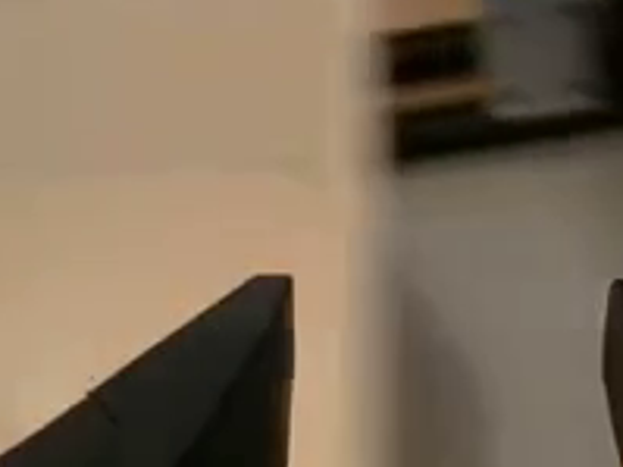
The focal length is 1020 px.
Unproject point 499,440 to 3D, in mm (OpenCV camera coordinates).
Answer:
(72, 78, 392)

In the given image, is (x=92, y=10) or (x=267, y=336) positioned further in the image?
(x=92, y=10)

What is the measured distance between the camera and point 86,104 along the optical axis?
44.7 cm

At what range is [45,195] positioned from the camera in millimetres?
476

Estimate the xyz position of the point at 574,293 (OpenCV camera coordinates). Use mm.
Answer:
(109, 24, 423)

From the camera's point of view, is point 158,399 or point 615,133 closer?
point 158,399

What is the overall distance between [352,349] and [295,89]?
10.16 inches

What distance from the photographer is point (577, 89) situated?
0.47m

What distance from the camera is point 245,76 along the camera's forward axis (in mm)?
433

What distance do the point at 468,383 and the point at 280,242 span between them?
4.06 inches

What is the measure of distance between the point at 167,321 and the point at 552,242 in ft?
0.55

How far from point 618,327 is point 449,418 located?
30.9 cm

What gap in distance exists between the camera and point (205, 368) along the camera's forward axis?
0.270 feet

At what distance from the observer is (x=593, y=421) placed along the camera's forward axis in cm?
38.8

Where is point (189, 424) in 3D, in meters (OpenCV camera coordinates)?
(-0.009, 0.013, 0.072)

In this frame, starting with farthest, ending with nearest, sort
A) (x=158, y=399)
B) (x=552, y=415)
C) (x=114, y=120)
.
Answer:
(x=114, y=120)
(x=552, y=415)
(x=158, y=399)

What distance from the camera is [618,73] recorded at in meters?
0.46

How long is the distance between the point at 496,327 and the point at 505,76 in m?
0.13

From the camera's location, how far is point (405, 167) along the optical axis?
48.0cm

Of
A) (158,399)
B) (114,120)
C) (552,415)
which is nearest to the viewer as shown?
(158,399)

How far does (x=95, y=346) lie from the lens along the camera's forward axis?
42.9cm

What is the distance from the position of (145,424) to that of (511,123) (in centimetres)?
41.6

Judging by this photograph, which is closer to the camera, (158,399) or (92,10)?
(158,399)
